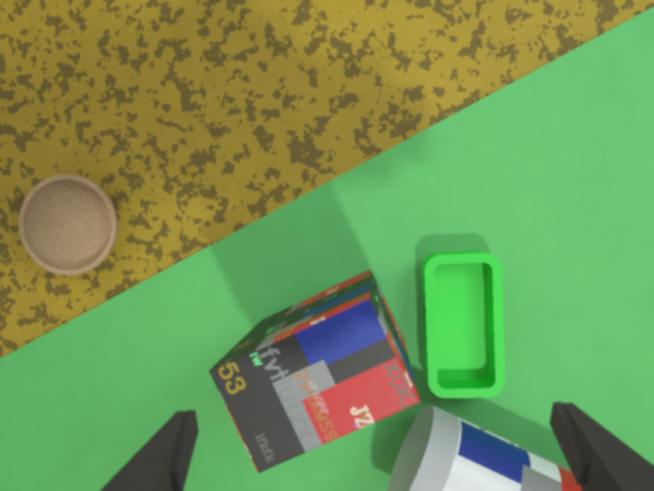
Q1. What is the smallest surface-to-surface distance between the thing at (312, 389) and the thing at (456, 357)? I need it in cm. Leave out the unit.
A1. 1

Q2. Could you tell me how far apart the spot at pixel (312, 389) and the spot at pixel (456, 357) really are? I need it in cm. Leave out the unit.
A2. 14

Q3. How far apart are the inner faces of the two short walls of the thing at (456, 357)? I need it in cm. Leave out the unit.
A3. 7

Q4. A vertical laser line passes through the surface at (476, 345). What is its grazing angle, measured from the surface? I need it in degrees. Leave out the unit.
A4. 90

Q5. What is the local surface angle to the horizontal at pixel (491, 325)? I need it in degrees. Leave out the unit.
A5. 85

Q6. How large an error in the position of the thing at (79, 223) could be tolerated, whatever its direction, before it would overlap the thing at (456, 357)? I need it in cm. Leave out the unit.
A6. 18

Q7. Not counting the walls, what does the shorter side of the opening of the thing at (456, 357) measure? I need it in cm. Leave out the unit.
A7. 3

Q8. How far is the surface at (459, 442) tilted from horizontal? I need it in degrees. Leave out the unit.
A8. 54

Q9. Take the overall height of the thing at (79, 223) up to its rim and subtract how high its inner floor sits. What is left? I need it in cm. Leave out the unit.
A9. 1

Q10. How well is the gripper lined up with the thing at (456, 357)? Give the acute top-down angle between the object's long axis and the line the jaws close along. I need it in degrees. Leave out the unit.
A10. 89

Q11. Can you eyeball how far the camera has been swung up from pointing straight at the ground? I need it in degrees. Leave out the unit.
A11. 5

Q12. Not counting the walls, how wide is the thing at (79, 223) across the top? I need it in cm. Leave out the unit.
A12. 6

